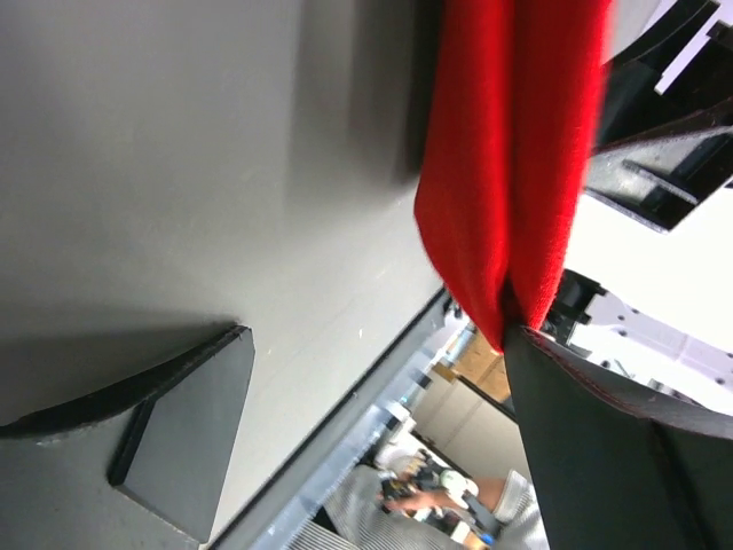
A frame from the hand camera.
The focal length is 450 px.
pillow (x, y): Pillow not found.
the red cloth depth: 13.0 cm.
